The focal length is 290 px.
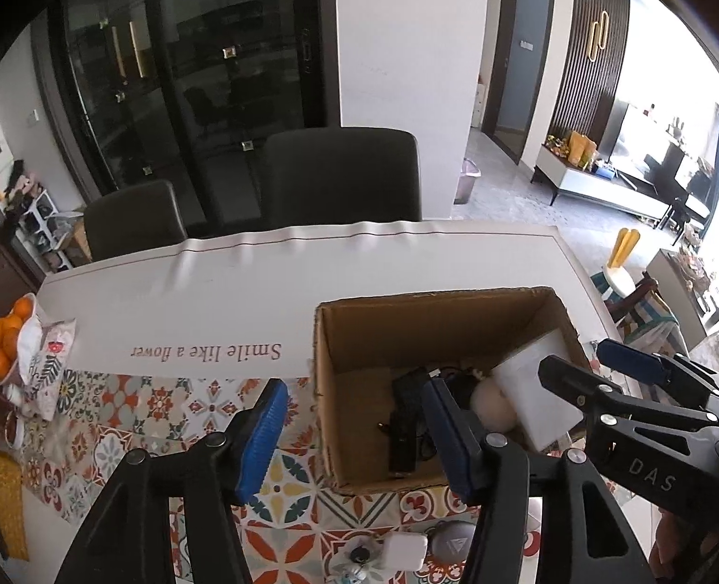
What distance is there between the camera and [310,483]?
26.9 centimetres

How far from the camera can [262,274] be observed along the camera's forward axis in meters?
0.461

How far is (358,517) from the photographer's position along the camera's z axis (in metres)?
0.245

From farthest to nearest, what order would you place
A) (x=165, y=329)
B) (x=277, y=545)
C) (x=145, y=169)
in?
(x=145, y=169) > (x=165, y=329) > (x=277, y=545)

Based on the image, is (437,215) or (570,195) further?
(570,195)

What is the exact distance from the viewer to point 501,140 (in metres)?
2.713

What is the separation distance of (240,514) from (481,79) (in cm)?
396.2

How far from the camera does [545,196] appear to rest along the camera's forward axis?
202.8 centimetres

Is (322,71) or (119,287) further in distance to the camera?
(322,71)

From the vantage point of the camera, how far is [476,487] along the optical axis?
0.203 ft

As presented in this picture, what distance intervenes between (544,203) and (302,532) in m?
2.537

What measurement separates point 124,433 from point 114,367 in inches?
4.81

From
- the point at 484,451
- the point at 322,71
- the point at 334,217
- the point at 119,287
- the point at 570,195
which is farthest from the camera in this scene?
the point at 570,195

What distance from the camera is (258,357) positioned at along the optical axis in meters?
0.369

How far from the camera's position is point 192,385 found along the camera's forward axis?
338mm

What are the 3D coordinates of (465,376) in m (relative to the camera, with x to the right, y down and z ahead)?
(0.127, 0.099, 0.318)

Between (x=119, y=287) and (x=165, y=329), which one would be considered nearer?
(x=165, y=329)

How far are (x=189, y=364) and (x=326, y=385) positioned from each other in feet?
0.841

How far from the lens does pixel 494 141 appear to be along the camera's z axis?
8.966 feet

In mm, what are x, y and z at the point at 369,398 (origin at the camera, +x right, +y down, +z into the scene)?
(12, 124, 324)

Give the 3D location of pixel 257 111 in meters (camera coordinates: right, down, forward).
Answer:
(-0.465, -0.851, 1.102)

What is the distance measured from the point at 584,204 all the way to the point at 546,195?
49.7 cm

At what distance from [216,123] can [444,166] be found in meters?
1.143
